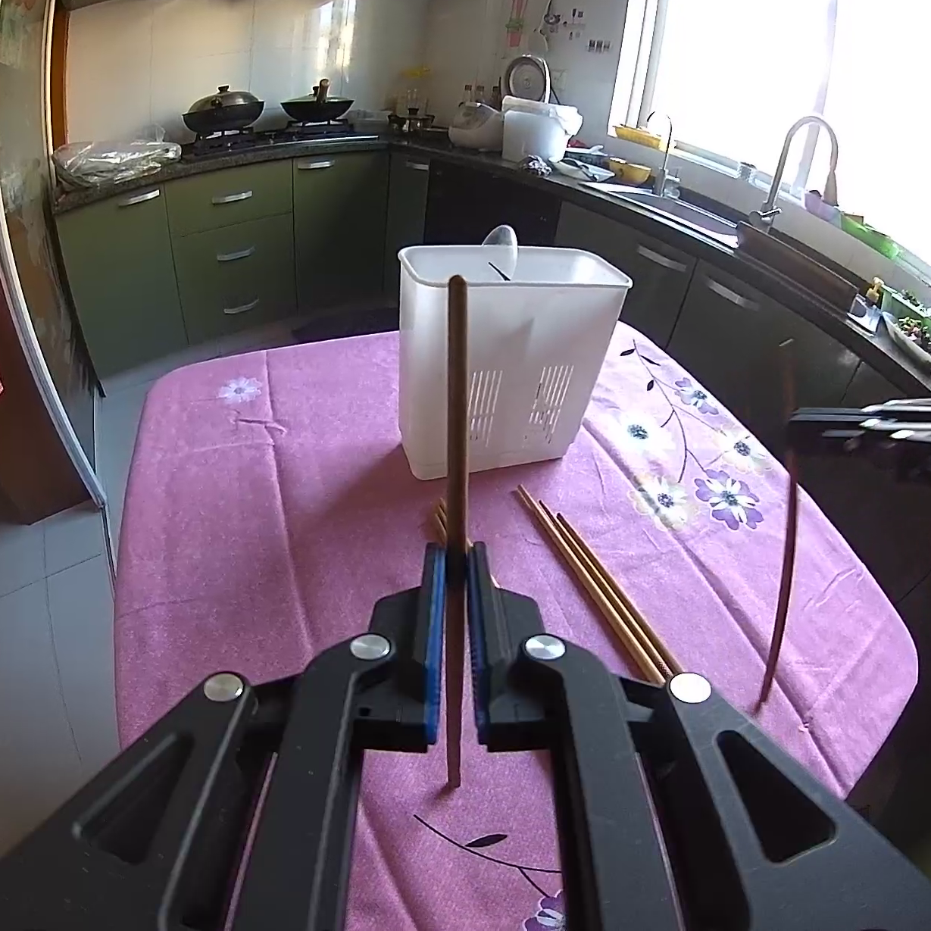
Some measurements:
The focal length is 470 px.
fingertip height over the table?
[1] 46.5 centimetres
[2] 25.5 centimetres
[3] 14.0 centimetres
[3]
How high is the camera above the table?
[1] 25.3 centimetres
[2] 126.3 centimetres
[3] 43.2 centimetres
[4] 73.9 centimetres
[1]
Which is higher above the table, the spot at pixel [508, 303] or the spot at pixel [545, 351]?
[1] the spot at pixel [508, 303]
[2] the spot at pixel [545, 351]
[1]
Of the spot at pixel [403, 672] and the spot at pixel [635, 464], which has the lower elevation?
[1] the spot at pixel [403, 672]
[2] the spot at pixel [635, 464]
[2]
